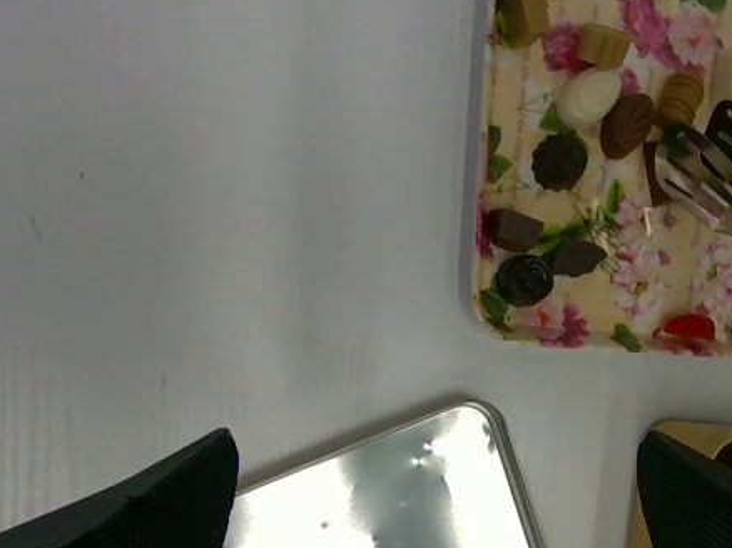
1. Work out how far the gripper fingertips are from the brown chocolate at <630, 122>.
26.7 centimeters away.
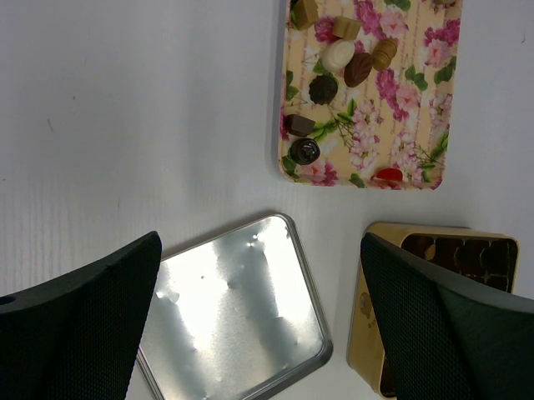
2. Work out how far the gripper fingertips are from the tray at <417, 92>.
32.2 centimeters away.
